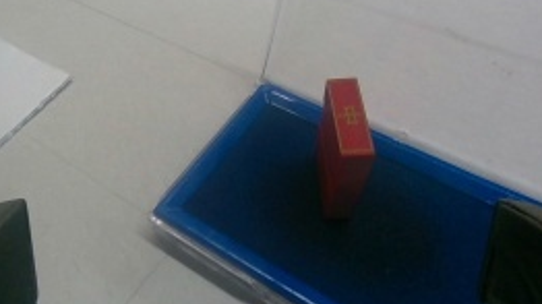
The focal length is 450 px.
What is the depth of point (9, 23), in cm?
27.9
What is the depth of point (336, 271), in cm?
16.0
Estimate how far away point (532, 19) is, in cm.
23.6
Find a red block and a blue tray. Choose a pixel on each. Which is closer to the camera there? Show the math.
Red block: pixel (344, 149), depth ≈ 13.5 cm
Blue tray: pixel (377, 274), depth ≈ 15.9 cm
Depths: 13.5 < 15.9
Closer: red block
